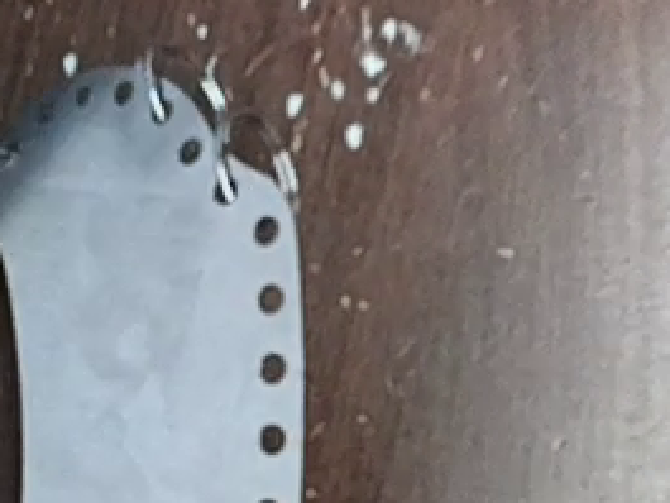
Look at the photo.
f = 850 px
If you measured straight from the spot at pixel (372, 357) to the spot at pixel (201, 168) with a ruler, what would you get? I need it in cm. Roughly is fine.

Estimated: 5 cm.

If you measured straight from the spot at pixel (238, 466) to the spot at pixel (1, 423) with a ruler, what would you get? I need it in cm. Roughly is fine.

Estimated: 5 cm.

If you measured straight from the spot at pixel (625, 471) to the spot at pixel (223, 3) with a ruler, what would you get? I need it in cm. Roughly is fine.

Estimated: 12 cm.

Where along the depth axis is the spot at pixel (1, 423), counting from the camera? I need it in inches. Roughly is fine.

Depth: 6 in.

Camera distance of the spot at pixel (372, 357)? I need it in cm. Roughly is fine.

Maybe 15 cm.

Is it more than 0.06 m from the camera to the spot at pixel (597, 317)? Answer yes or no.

yes

